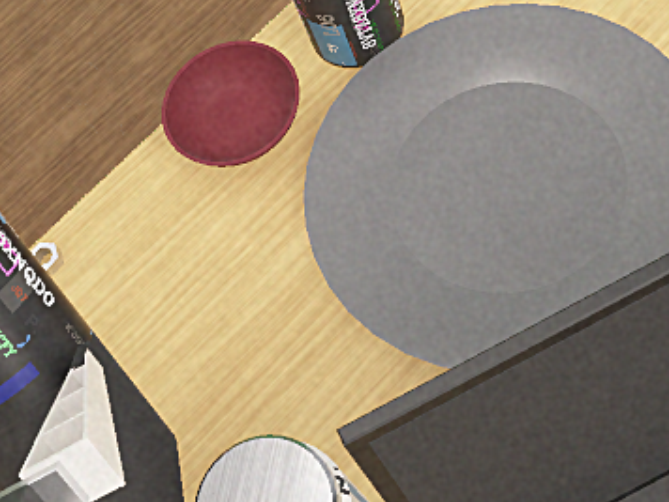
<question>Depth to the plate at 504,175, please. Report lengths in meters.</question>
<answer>0.762</answer>
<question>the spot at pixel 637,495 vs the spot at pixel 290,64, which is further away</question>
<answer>spot at pixel 290,64</answer>
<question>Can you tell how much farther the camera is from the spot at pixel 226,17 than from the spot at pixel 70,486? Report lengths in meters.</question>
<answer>1.447</answer>
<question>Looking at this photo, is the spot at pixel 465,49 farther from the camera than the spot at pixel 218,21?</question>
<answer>Nope</answer>
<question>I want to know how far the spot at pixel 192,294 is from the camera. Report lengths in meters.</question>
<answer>0.783</answer>
